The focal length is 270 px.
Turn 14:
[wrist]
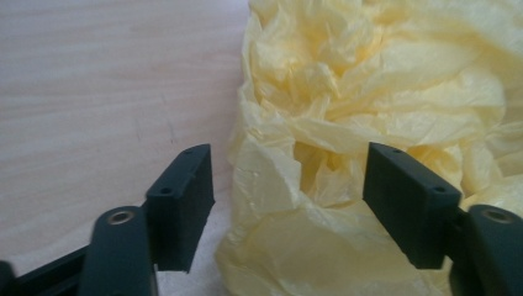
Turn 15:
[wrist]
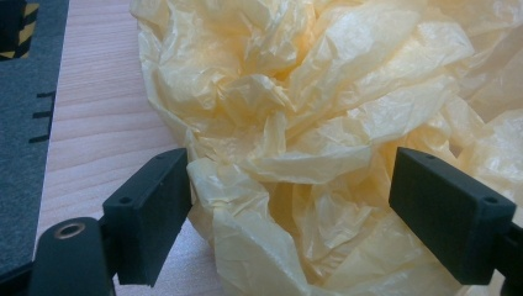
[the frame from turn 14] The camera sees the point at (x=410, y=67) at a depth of 141 mm.
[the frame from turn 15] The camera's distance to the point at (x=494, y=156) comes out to 96 mm.
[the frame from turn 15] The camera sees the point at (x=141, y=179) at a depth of 73 mm.
